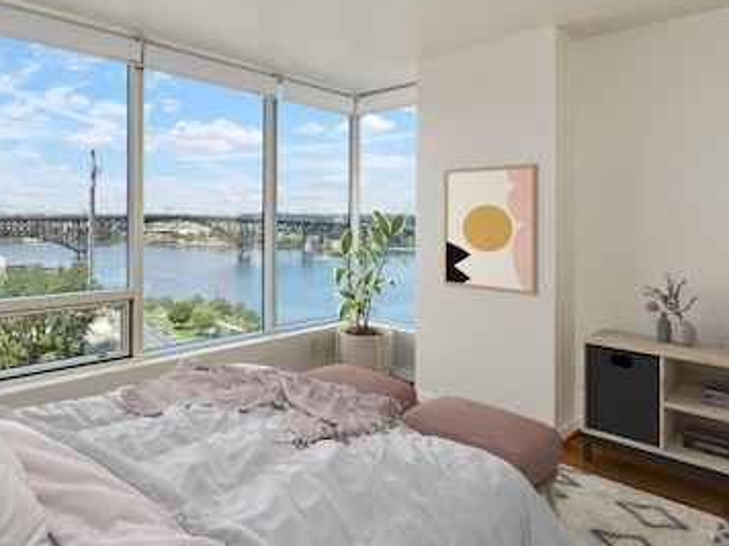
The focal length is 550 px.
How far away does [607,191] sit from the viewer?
364 centimetres

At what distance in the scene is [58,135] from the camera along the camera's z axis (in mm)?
3160

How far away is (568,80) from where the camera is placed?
3550mm

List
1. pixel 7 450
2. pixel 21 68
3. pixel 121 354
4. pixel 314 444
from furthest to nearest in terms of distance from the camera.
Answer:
pixel 121 354
pixel 21 68
pixel 314 444
pixel 7 450

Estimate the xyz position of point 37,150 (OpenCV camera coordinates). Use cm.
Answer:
(-197, -74, 308)

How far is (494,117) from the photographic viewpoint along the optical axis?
367cm

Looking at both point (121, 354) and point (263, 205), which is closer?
point (121, 354)

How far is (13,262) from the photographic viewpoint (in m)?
3.03

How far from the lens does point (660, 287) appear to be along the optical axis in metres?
3.53

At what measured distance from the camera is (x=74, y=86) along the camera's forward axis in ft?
10.4

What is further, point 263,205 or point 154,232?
point 263,205

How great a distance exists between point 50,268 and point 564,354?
321cm

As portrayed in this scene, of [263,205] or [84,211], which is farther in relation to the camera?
[263,205]

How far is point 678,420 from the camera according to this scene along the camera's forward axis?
3.43m

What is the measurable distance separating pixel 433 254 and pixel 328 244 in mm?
1368

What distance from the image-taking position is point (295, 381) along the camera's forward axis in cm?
247

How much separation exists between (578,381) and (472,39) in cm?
233

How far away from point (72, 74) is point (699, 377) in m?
4.10

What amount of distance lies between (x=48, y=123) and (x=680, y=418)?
160 inches

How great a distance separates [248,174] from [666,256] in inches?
115

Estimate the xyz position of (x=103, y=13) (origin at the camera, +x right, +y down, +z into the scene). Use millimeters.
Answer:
(-1533, -1526, 2951)

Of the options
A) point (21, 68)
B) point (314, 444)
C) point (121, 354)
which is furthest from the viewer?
point (121, 354)

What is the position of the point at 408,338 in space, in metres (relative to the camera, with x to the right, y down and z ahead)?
(0.34, 0.53, 4.84)
